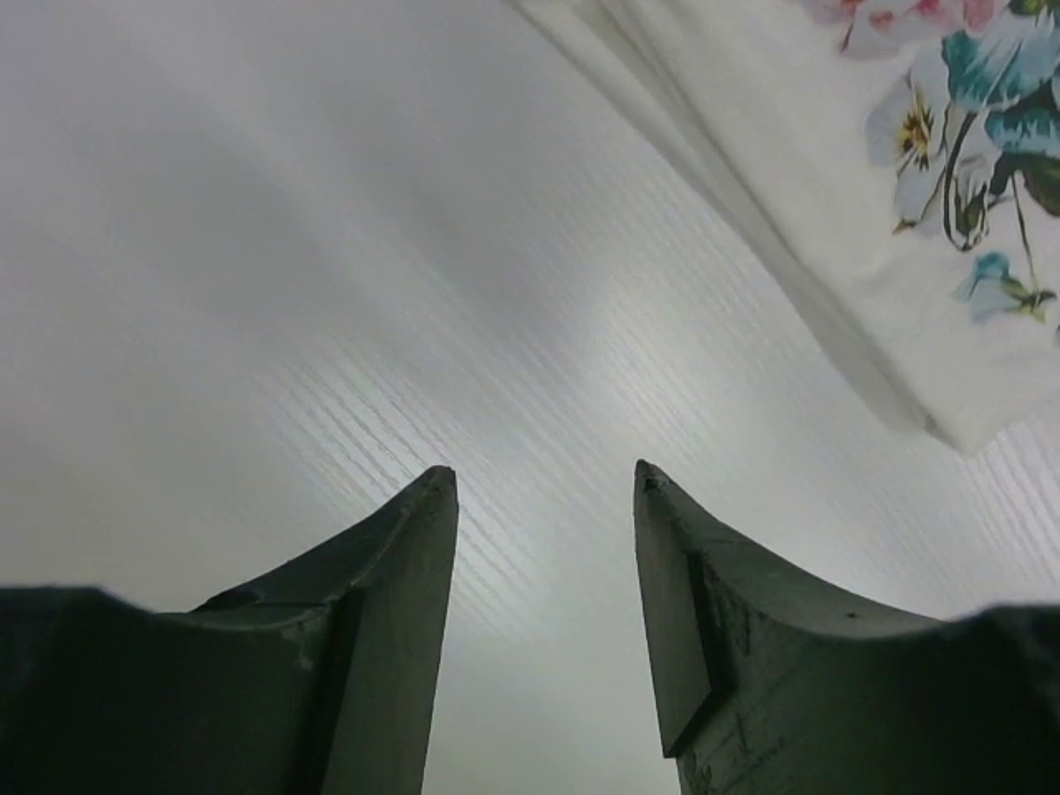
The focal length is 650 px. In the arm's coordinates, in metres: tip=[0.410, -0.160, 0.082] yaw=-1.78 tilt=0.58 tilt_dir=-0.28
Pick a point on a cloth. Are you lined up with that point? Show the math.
Cloth: pixel (873, 139)
Where the gripper would land: (535, 401)
Offset right in the picture ≈ 0.099 m
Offset up in the picture ≈ 0.078 m
Picture right, in the arm's axes = (cos(yaw), sin(yaw)) = (cos(-1.78), sin(-1.78)) = (-0.208, -0.978)
Picture up, in the arm's axes = (-sin(yaw), cos(yaw)) = (0.978, -0.208)
Move = offset right × picture right + offset up × picture up = 0.099 × (-0.208, -0.978) + 0.078 × (0.978, -0.208) = (0.056, -0.113) m
Goal = tip + move = (0.410, -0.160) + (0.056, -0.113) = (0.466, -0.273) m
Length of the move = √(0.056² + (-0.113)²) = 0.126 m
Lined up (within 0.02 m)? 0.126 ≥ 0.02, so no
